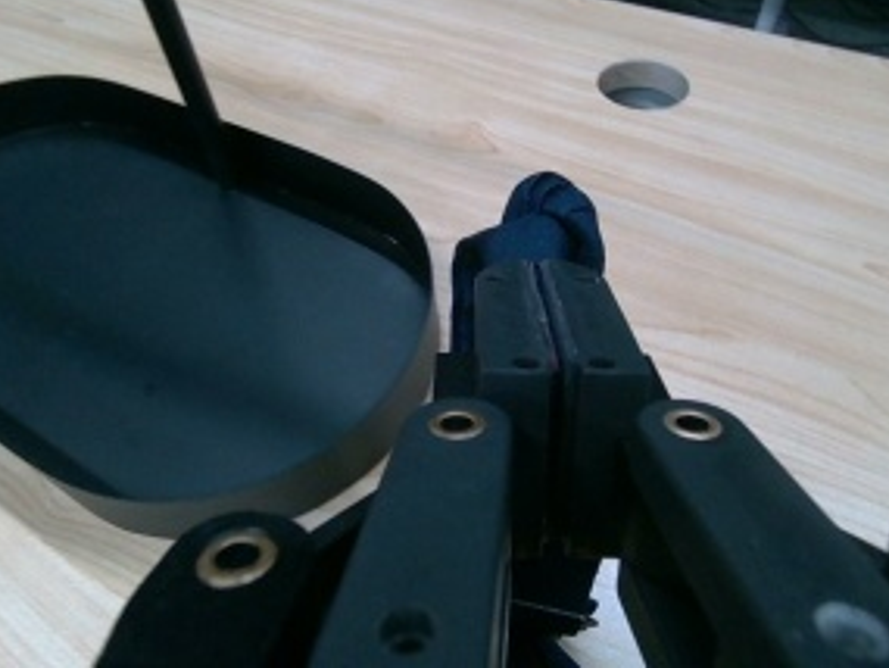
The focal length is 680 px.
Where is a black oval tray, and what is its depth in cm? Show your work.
Location: (176, 332)
Opposite edges: (6, 446), (239, 129)
Apparent span = √((239 - 6)² + (446 - 129)²) = 393 px
True span ≈ 15.6 cm
Distance from the camera = focal length · true span / apparent span = 680 · 15.6 / 393 = 27.0 cm
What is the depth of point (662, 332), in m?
0.260
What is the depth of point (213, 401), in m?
0.245
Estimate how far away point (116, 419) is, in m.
0.241
